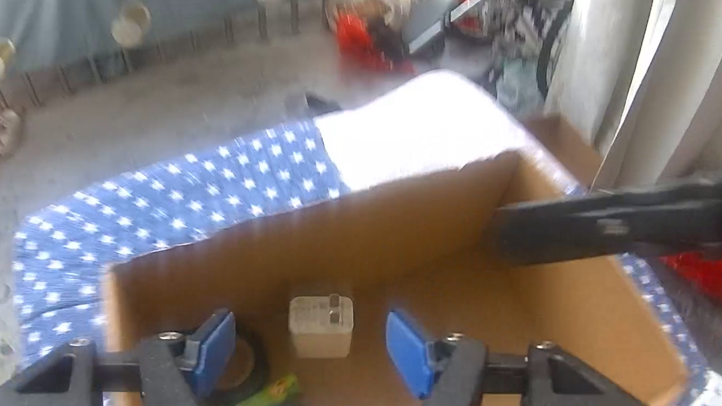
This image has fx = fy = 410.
Give the depth of the brown cardboard box at 417,221 relative to the camera. Roughly is fine.
roughly 0.31 meters
what depth is the white wall charger at 321,325 at
Roughly is fine.
roughly 0.28 meters
Determine the distance from the green packet at 266,402 to the black tape roll at 247,361. Roughly is fine.
roughly 0.04 meters
For a two-finger grasp, how wide is the white wall charger at 321,325? Roughly is fine.
roughly 0.04 meters
